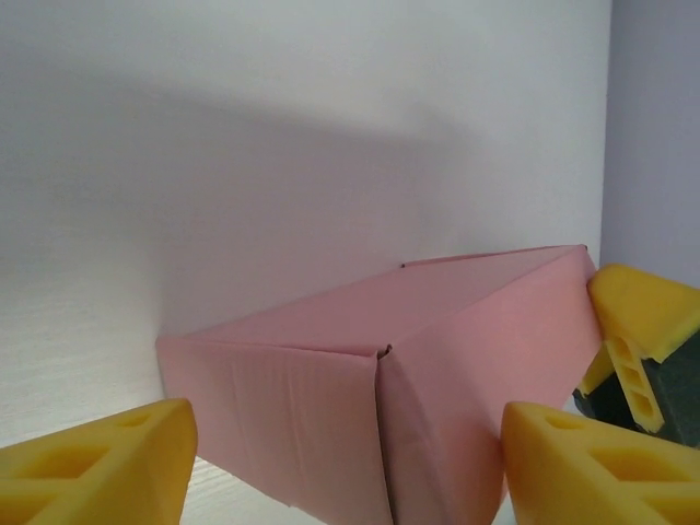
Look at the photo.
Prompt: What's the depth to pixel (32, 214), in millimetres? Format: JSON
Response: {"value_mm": 121}

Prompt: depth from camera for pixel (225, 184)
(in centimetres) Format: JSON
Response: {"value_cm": 17}

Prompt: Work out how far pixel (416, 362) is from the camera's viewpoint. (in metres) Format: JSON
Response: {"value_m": 0.08}

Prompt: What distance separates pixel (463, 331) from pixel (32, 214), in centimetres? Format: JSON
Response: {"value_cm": 12}

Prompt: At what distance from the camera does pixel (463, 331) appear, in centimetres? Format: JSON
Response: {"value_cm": 10}

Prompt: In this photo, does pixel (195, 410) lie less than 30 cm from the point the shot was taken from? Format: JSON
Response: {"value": true}

